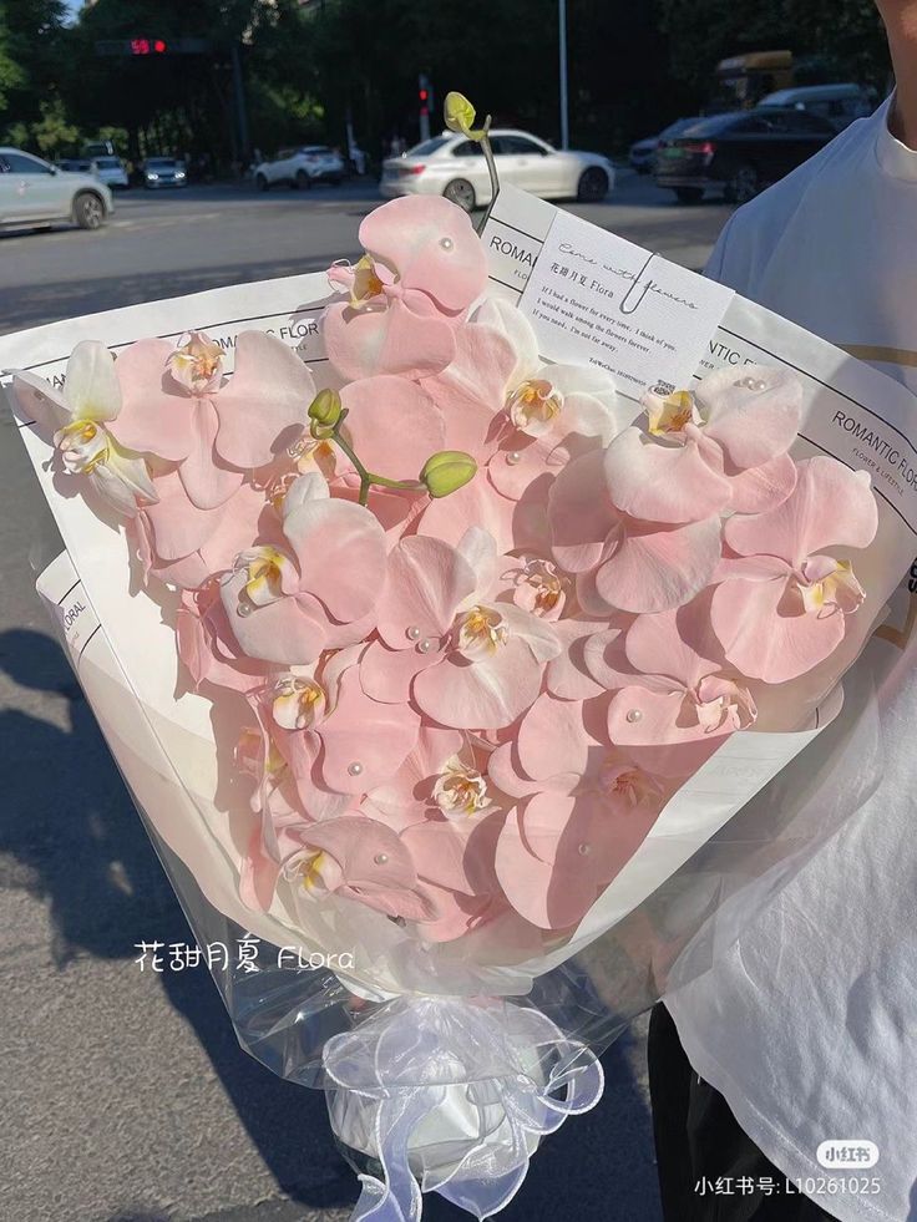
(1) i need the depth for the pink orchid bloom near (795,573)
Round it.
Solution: The camera is 0.76 m from the pink orchid bloom near (795,573).
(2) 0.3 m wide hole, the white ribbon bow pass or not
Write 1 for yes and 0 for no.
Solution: 1
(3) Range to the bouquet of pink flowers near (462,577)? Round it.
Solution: 0.75 m or so.
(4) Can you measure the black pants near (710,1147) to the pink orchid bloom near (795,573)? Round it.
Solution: Close to 0.38 m.
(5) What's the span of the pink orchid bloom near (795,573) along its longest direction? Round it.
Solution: 0.10 m, roughly.
